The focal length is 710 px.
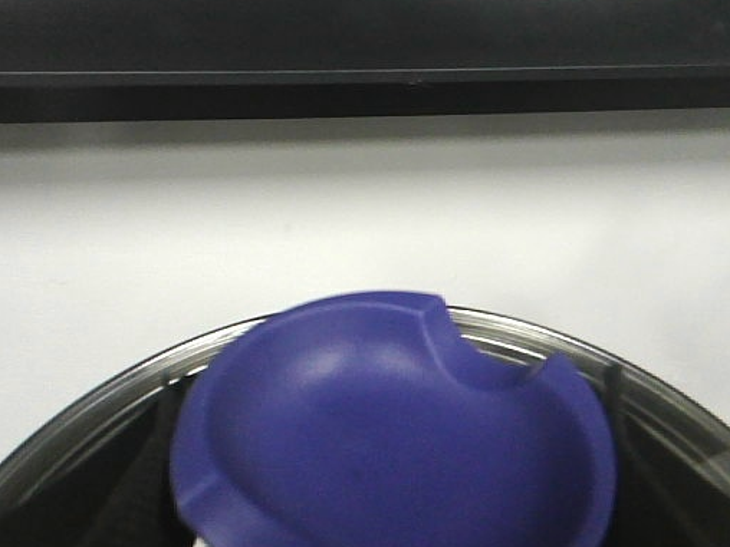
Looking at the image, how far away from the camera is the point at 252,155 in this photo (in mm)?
396

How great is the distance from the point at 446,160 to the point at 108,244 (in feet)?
0.651

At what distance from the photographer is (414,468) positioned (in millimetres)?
104

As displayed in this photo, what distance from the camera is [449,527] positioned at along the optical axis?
0.096 m

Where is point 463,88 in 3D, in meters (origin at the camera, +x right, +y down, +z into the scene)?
(0.047, -0.088, 0.329)

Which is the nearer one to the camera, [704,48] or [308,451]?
[308,451]

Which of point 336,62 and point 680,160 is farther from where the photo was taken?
point 680,160

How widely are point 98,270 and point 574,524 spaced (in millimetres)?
364

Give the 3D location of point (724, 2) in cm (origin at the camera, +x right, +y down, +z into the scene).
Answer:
(18.9, -14.3, 36.1)

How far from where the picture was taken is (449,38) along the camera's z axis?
33.5 cm

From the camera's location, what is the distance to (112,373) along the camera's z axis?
0.435m

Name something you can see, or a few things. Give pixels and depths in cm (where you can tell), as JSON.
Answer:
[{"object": "white wall", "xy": [388, 227], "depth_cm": 42.5}, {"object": "glass lid", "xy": [676, 412]}, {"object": "dark band", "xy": [388, 10]}]

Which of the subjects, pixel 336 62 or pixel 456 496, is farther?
pixel 336 62

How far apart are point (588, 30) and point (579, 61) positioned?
1.8 cm

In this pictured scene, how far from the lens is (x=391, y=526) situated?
0.319 ft

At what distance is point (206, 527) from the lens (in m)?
0.088

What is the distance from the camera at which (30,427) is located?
44.2cm
